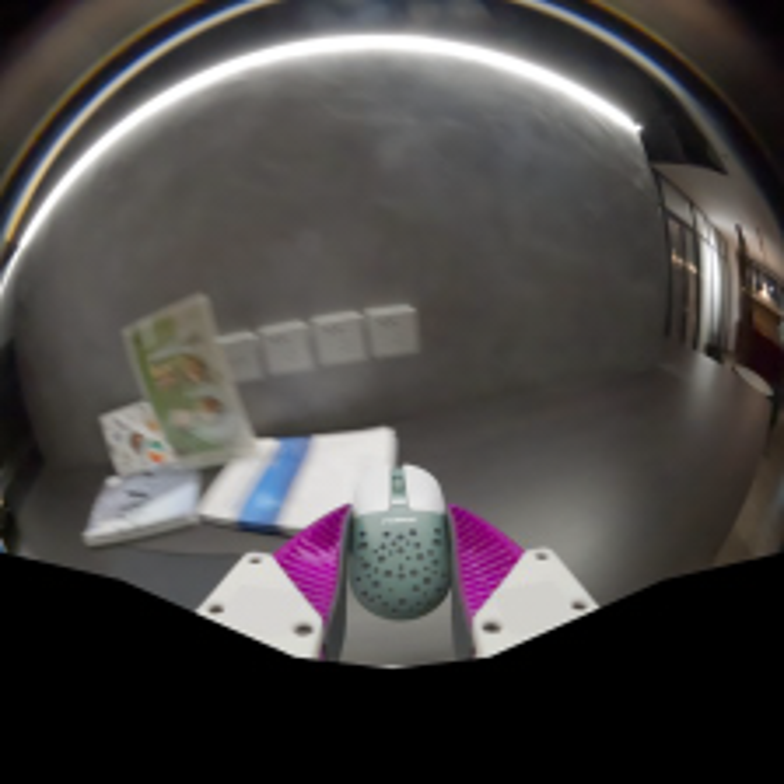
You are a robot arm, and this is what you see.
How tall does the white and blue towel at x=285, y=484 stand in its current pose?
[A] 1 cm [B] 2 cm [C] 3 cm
C
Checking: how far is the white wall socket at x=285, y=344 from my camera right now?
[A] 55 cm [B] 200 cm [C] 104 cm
A
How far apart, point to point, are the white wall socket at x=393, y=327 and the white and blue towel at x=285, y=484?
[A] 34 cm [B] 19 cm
A
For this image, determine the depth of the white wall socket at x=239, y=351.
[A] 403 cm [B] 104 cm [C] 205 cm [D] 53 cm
D
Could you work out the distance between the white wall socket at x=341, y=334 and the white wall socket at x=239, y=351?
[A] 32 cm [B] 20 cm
B
